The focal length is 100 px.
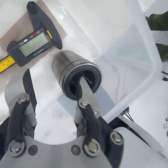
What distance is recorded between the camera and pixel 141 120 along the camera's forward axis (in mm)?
1873

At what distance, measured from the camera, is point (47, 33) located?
0.127m

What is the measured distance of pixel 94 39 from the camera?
18.0cm

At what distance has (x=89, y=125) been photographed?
79 millimetres

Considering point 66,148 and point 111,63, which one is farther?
point 111,63

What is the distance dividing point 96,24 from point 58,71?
0.108 m

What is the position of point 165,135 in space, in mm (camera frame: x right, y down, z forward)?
(1883, 1212, 2731)

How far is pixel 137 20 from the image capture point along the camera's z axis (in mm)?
87

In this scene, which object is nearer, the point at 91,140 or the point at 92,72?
the point at 91,140

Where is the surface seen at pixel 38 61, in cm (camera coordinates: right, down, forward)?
(-7.3, -3.8, 15.1)

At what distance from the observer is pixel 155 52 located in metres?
0.111

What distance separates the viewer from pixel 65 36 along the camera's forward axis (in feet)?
0.512

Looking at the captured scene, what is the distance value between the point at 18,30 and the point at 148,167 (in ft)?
1.495

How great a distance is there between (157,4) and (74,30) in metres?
1.375

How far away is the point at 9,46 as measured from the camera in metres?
0.112

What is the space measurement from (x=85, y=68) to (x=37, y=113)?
0.498 ft

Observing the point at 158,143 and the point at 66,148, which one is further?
the point at 158,143
